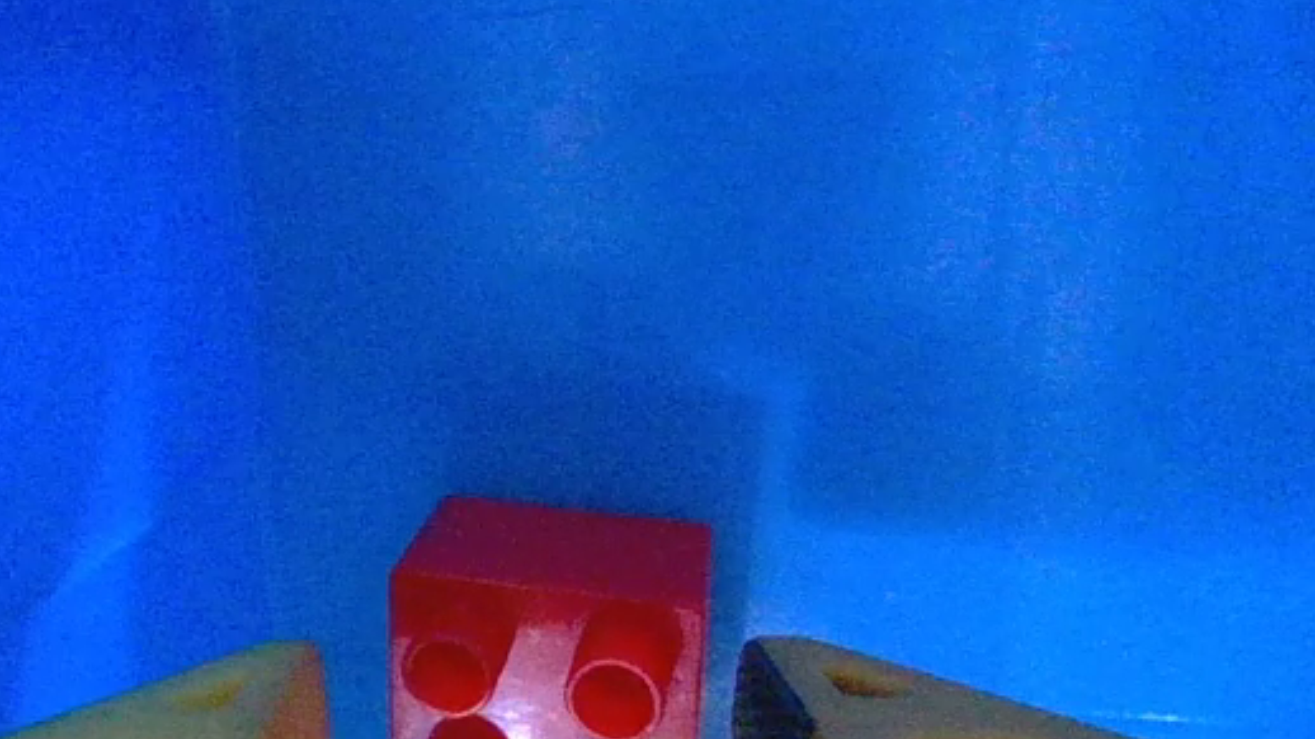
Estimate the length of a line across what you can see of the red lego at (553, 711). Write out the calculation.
Actual span ≈ 3.0 cm
Edge pixels: (392, 711), (699, 711)
Span in the image = 699 - 392 = 307 px
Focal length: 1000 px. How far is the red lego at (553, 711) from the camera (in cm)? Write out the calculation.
Depth = focal length * actual span / span in the image = 1000 * 3.0 / 307 = 9.8 cm
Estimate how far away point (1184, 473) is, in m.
0.099
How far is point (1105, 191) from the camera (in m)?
0.095
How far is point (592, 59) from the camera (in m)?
0.102
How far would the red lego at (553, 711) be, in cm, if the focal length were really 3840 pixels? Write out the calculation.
Depth = focal length * actual span / span in the image = 3840 * 3.0 / 307 = 37.5 cm
